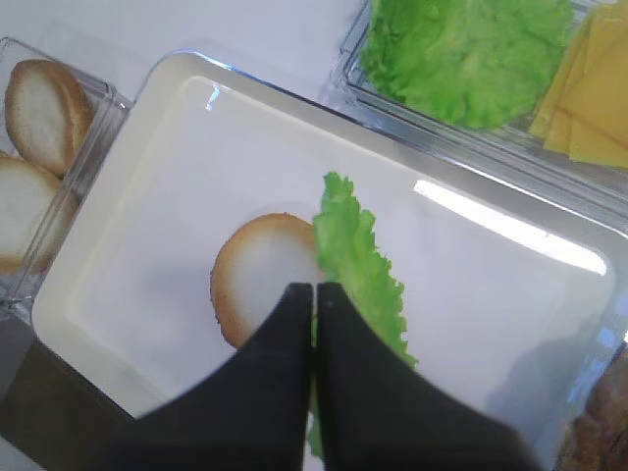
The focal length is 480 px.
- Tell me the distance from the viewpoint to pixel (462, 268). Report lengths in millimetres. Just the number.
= 301
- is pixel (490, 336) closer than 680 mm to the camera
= yes
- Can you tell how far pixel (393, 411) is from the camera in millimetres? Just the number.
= 62
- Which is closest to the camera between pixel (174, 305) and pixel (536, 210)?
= pixel (536, 210)
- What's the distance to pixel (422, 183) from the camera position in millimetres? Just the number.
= 318
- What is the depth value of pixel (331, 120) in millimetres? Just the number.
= 330
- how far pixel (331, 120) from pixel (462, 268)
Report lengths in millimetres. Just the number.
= 132
